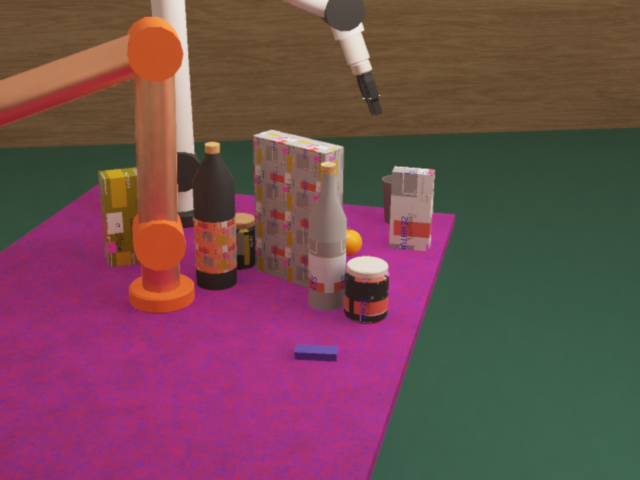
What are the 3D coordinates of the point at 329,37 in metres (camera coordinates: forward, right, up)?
(5.486, 0.054, 1.158)

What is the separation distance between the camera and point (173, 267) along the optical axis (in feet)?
6.385

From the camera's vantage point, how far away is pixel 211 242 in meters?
2.003

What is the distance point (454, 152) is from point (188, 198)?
3285 millimetres

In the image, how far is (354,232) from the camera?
2.213 m

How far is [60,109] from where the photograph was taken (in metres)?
5.418

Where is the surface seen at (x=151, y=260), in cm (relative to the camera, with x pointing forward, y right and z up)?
(190.4, -33.4, -4.1)

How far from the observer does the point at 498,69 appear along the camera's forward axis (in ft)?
18.718

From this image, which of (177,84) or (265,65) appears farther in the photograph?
(265,65)

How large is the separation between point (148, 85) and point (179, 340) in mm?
486

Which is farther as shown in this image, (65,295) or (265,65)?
(265,65)

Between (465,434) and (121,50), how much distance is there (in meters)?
1.621

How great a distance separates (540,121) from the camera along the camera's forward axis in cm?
587.0

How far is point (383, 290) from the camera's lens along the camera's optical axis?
6.194 ft

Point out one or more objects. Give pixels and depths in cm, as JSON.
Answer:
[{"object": "jar", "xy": [366, 290], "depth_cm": 187.3}, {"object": "bottle", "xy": [327, 246], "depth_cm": 190.8}]

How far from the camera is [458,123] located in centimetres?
579.7

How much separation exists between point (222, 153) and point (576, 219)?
6.589ft

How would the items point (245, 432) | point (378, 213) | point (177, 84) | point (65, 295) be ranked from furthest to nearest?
point (378, 213), point (177, 84), point (65, 295), point (245, 432)
